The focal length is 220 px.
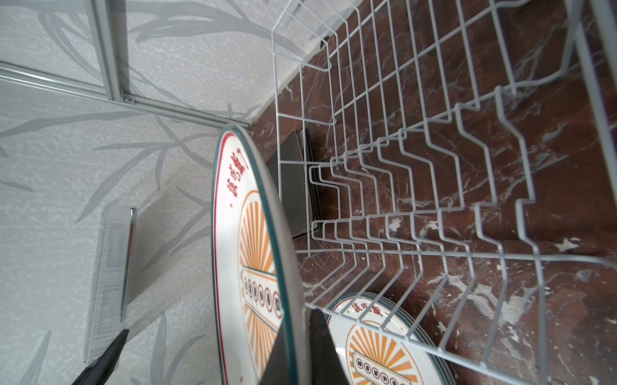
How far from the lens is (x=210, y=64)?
0.56 meters

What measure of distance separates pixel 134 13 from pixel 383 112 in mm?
513

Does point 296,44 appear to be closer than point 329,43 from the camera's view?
No

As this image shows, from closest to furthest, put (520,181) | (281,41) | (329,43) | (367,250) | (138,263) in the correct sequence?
(520,181), (367,250), (329,43), (281,41), (138,263)

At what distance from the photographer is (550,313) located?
190 mm

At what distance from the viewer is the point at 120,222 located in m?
0.52

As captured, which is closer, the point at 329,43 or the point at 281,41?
the point at 329,43

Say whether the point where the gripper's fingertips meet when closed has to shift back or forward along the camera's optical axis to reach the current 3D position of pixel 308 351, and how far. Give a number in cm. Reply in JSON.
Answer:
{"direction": "back", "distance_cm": 2.9}

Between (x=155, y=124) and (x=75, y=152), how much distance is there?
0.690 feet

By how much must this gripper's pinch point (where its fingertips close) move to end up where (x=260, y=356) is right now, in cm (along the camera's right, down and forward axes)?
(-2.5, 5.1, 5.0)

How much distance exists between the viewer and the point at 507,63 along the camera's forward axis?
0.722 ft

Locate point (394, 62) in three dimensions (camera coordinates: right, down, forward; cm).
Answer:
(14.0, -18.4, 32.2)

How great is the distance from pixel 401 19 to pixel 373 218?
0.28 meters

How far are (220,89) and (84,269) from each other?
0.58m

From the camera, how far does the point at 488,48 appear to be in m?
0.23

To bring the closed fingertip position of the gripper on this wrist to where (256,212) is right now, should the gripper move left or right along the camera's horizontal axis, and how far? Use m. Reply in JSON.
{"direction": "left", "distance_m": 0.028}

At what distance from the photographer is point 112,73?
51.9 centimetres

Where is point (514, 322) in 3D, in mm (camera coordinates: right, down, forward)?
(206, 116, 209)

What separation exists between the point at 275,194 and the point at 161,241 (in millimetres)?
728

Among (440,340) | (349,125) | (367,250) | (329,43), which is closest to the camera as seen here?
(440,340)

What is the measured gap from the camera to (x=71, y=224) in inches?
21.86

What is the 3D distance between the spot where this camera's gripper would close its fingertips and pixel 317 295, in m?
0.38

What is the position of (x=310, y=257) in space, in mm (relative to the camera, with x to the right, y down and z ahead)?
(22, 128, 467)

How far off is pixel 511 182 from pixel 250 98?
0.67m

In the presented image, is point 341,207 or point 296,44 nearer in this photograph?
point 341,207

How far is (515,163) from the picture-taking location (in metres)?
0.21

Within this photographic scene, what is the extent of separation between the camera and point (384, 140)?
12.92 inches
